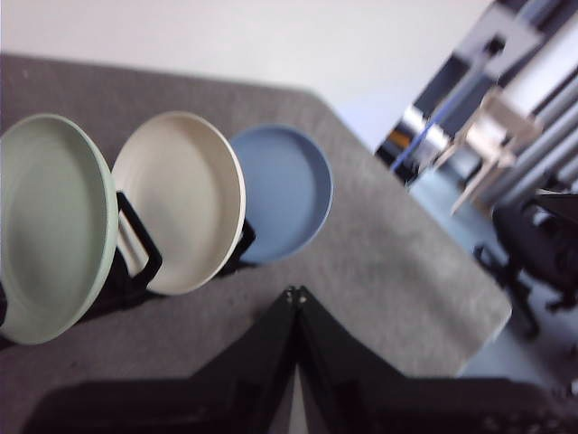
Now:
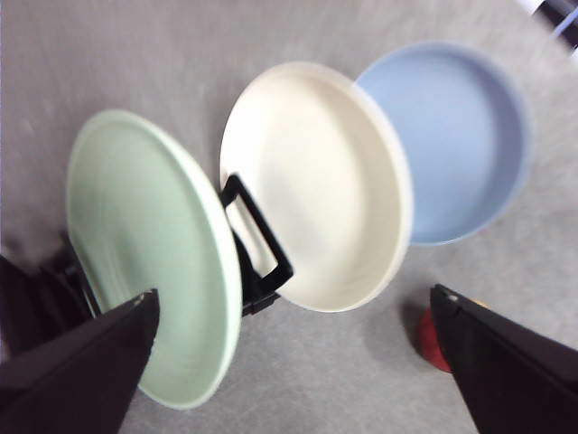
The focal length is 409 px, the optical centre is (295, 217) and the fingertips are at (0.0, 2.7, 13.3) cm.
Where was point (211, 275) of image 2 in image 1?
[97, 229]
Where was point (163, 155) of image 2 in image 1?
[67, 146]
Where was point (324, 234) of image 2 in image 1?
[188, 235]
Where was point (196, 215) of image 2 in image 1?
[88, 187]
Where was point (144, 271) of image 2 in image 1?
[33, 248]
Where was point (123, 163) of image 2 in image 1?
[30, 159]
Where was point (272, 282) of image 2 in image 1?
[143, 278]
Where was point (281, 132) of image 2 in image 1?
[159, 164]
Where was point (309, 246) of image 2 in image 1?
[177, 248]
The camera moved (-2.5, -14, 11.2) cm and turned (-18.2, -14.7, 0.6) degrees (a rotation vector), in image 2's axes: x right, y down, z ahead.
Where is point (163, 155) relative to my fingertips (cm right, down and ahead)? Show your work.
In image 1: (67, 146)
Lens distortion: small
Without the rotation = (67, 146) rotated by (18.2, 14.7, -0.6) degrees = (173, 17)
Disparity in y = 17 - 155 = -138 px
Pixels from centre = 17 - 217 = -200 px
Depth = (focal length * move down - pixels from centre * move ahead) / disparity = (409 * (-14) - (-200) * 11.2) / (-138) = (-5726 - (-2240)) / (-138) = -3486 / (-138) = 25.3 cm
Right of the camera = (x - centre x) * depth / focal length = (163 - 295) * 25.3 / 409 = -8.2 cm
Down from the camera = (y - centre y) * depth / focal length = (155 - 217) * 25.3 / 409 = -3.8 cm
Offset = (right, down, depth) - fingertips = (-8.2, -3.8, 25.3) - (0.0, 2.7, 13.3) = (-8.2, -6.5, 12.0) cm
Between the fingers? no
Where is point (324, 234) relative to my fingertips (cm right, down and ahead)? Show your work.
In image 1: (188, 235)
Lens distortion: small
Without the rotation = (188, 235) rotated by (18.2, 14.7, -0.6) degrees = (294, 104)
Disparity in y = 104 - 234 = -130 px
Pixels from centre = 104 - 217 = -113 px
Depth = (focal length * move down - pixels from centre * move ahead) / disparity = (409 * (-14) - (-113) * 11.2) / (-130) = (-5726 - (-1265.6)) / (-130) = -4460.4 / (-130) = 34.3 cm
Right of the camera = (x - centre x) * depth / focal length = (324 - 295) * 34.3 / 409 = 2.4 cm
Down from the camera = (y - centre y) * depth / focal length = (234 - 217) * 34.3 / 409 = 1.4 cm
Offset = (right, down, depth) - fingertips = (2.4, 1.4, 34.3) - (0.0, 2.7, 13.3) = (2.4, -1.3, 21.0) cm
Between the fingers? no
